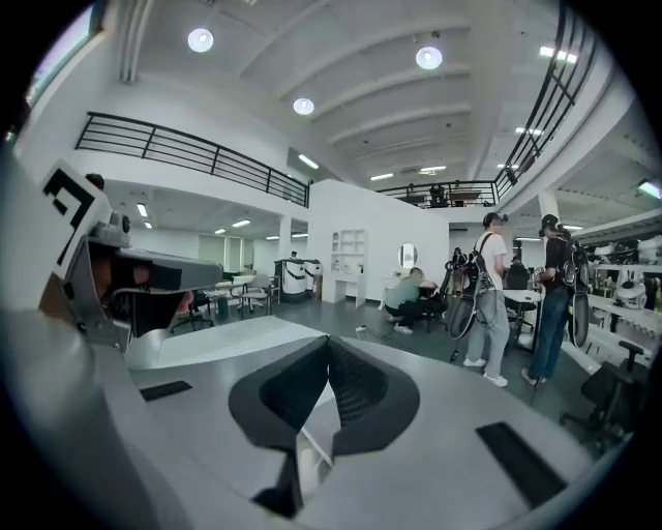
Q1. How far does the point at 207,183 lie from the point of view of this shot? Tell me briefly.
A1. About 2.34 m from the camera.

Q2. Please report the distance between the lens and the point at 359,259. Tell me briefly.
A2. Around 3.66 m.

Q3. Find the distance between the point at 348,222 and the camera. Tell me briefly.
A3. That's 3.81 m.

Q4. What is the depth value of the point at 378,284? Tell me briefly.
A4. Somewhere near 3.47 m.

